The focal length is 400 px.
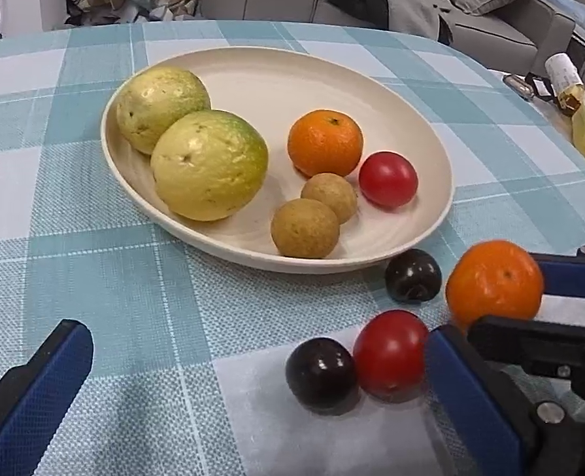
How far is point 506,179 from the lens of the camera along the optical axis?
0.275 meters

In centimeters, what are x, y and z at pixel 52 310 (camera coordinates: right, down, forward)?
(-9.6, 3.1, 14.1)

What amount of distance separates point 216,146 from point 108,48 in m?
0.231

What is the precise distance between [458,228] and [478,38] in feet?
3.748

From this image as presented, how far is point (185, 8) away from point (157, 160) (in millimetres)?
1314

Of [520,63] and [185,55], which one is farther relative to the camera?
[520,63]

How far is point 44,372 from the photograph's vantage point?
76 mm

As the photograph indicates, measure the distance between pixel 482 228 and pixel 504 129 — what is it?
0.545 ft

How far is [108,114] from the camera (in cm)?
18.6

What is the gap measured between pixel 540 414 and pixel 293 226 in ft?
0.384

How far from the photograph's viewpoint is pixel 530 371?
117mm

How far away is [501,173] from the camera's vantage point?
279 mm

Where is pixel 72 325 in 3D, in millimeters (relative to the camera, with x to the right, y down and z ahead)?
(-58, 25, 95)

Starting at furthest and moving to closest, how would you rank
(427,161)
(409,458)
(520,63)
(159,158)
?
(520,63) > (427,161) > (159,158) > (409,458)

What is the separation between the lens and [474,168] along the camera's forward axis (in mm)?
274

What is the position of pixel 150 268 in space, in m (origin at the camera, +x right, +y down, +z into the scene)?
(-0.061, 0.014, 0.166)

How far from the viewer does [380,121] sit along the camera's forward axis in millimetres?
265

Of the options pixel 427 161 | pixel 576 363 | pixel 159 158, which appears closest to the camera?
pixel 576 363

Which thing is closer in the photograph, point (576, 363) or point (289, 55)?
point (576, 363)

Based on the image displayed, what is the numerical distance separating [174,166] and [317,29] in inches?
13.12

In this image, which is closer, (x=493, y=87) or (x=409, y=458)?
(x=409, y=458)

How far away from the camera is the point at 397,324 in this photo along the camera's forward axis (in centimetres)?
13.8

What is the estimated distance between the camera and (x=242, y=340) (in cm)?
15.4
